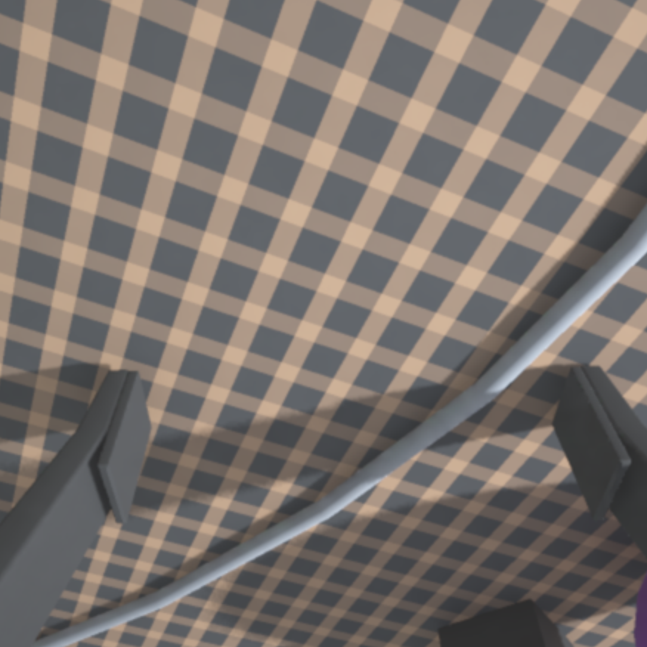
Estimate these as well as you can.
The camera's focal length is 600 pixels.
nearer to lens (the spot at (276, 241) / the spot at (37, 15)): the spot at (37, 15)
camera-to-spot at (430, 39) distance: 93 millimeters
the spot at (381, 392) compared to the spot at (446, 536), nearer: the spot at (381, 392)
